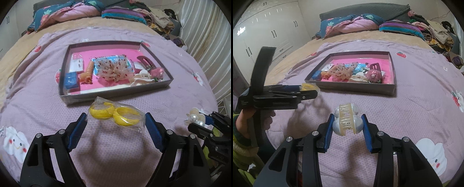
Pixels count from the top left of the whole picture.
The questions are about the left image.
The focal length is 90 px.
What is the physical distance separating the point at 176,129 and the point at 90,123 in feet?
0.699

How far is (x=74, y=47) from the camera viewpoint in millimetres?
279

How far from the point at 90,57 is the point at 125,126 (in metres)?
0.263

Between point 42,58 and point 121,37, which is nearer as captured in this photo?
point 42,58

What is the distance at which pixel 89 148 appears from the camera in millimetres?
136

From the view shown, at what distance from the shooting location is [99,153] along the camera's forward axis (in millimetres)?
134

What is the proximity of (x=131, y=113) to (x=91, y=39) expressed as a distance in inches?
15.73

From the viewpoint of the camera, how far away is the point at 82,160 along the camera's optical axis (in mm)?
119

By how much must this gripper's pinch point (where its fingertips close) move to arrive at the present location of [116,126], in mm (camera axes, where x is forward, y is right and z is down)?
(38, 2, 34)

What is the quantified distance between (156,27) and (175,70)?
154.5 centimetres

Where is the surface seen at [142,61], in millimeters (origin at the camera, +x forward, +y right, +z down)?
(261, 87, -97)

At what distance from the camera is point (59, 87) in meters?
0.160

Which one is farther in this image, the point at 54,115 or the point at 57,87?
the point at 57,87

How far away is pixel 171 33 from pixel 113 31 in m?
1.649

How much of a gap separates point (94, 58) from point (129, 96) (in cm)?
17.5

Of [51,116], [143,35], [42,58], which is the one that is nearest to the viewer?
[51,116]

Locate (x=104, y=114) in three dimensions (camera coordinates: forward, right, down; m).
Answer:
(0.102, -0.013, 0.027)

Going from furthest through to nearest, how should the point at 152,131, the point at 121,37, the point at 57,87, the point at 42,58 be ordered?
the point at 121,37 → the point at 42,58 → the point at 57,87 → the point at 152,131

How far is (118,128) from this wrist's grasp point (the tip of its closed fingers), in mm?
54

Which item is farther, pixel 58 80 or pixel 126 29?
pixel 126 29

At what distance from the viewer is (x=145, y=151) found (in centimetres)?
14.4

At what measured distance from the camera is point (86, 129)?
0.512ft

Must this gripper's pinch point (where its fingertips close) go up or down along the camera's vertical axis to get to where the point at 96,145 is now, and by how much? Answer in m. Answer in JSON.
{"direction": "down", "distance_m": 0.066}

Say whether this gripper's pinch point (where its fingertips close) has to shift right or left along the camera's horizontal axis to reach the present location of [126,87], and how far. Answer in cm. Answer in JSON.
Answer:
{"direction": "right", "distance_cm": 2.3}

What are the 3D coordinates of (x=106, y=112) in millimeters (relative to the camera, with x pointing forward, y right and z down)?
(102, -10, 24)

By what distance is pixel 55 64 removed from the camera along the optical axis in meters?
0.240

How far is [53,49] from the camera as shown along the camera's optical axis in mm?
275
